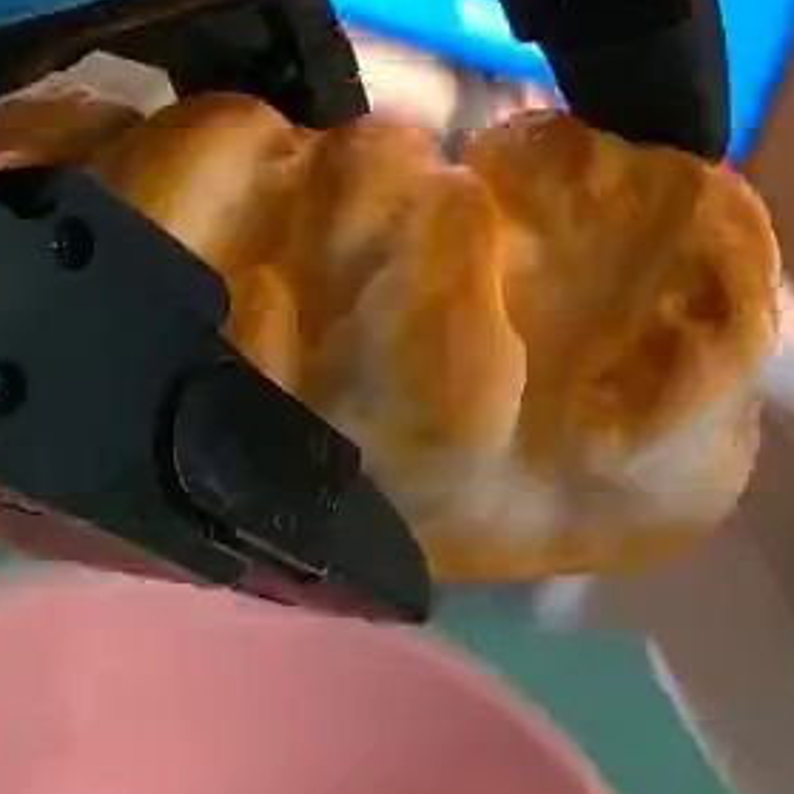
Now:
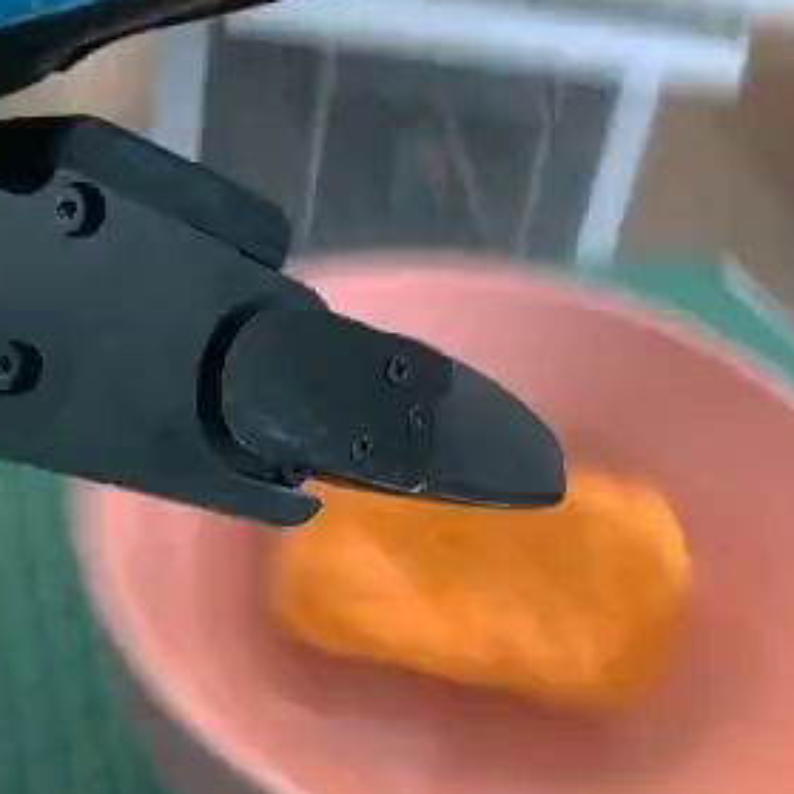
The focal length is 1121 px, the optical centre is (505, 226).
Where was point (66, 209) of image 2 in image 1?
on the gripper
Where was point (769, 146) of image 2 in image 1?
[775, 521]
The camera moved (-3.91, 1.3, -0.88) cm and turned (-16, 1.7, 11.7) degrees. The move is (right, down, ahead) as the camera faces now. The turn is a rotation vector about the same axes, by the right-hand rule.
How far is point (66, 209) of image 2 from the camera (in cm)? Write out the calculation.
Same point in image 1: it moves with the camera, so can't triangulate
Estimated depth ≈ 8.8 cm
